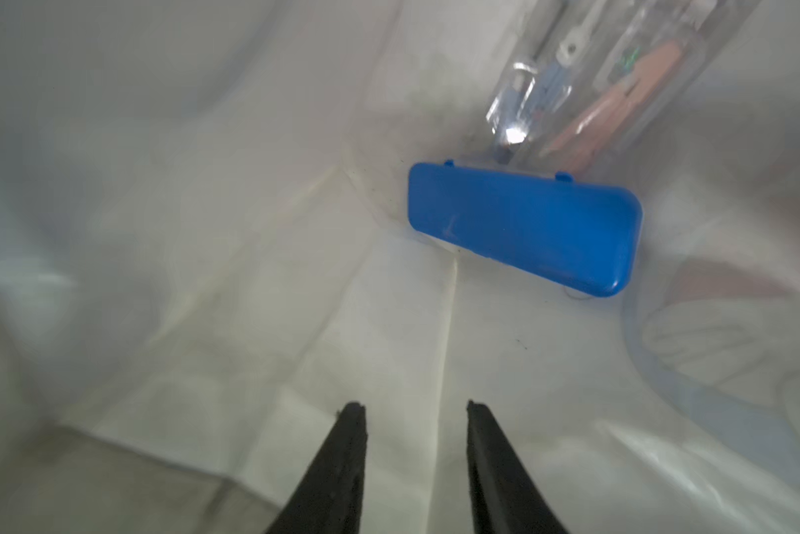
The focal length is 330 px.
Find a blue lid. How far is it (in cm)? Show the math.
Pixel: (560, 229)
Endpoints: (509, 264), (532, 176)
Span in pixels = √((532 - 509)² + (264 - 176)²) = 91 px
Actual span ≈ 4.7 cm
Distance = focal length · actual span / span in pixels = 330 · 4.7 / 91 = 17.0 cm
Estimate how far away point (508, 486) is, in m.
0.07
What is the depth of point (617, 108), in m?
0.20
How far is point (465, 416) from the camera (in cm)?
22.5
